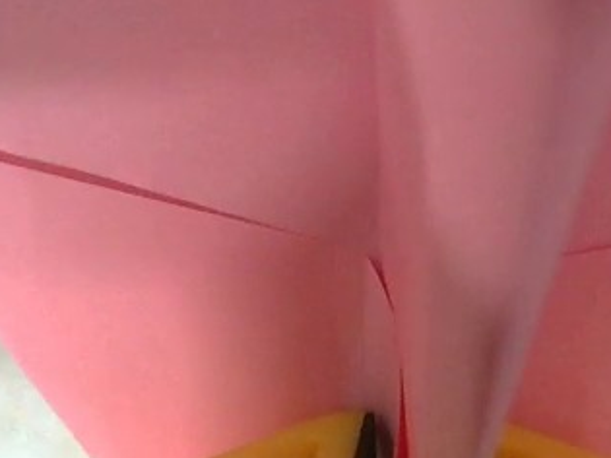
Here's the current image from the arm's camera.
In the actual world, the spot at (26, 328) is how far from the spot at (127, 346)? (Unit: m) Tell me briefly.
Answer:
roughly 0.012 m
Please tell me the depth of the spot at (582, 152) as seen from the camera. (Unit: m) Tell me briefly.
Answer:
Its depth is about 0.073 m.
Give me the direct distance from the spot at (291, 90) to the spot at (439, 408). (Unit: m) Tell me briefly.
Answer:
~0.037 m
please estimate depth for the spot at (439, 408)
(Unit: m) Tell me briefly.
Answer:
I'd estimate 0.083 m.
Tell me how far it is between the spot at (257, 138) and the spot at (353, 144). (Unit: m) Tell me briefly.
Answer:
Best guess: 0.010 m.
